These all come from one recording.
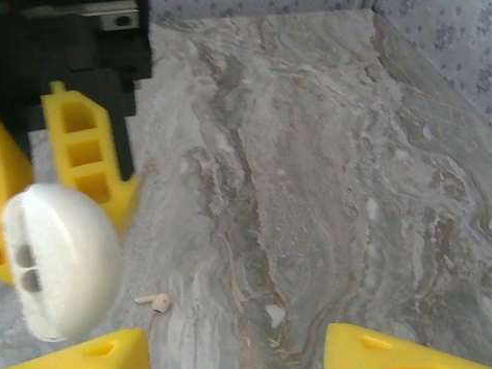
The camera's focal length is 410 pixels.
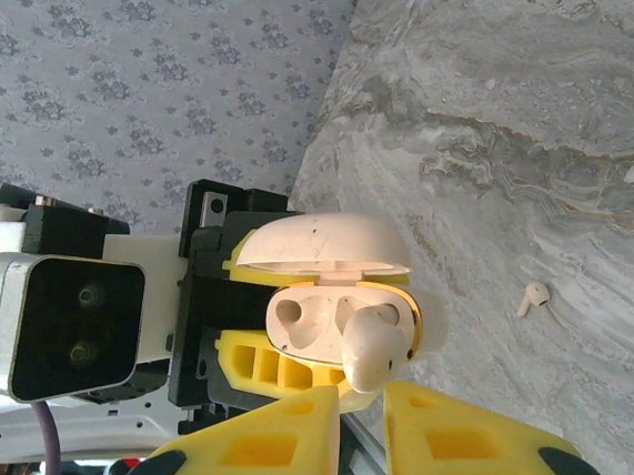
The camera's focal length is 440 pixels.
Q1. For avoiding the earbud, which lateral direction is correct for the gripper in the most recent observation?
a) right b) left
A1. b)

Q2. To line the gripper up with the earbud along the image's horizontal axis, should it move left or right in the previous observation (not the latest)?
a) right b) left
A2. b)

